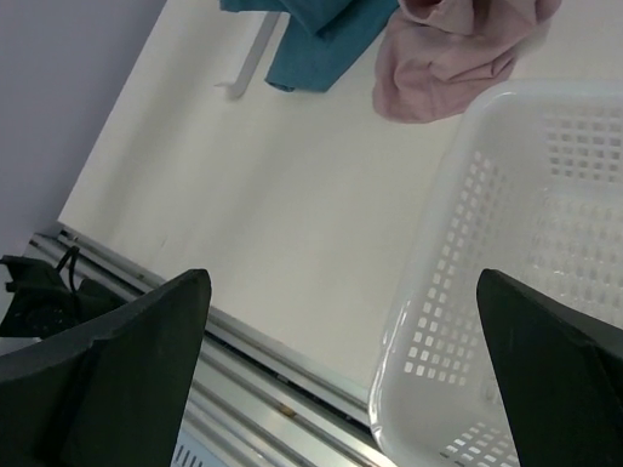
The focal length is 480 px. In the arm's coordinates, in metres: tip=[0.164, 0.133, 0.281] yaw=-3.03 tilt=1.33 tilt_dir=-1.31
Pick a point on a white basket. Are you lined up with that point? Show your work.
White basket: pixel (583, 189)
Going straight down, the gripper lands at: (522, 363)
Error right in the image ≈ 0.068 m
Error up in the image ≈ 0.127 m
Image right, in the arm's axes = (cos(yaw), sin(yaw)) = (cos(-3.03), sin(-3.03)) = (-0.994, -0.111)
Image up, in the arm's axes = (-sin(yaw), cos(yaw)) = (0.111, -0.994)
Move = error right × image right + error up × image up = 0.068 × (-0.994, -0.111) + 0.127 × (0.111, -0.994) = (-0.053, -0.134) m
Goal = tip + move = (0.164, 0.133) + (-0.053, -0.134) = (0.111, -0.001) m
Distance to move = √((-0.053)² + (-0.134)²) = 0.144 m
Lined up (within 0.02 m)? 0.144 ≥ 0.02, so no
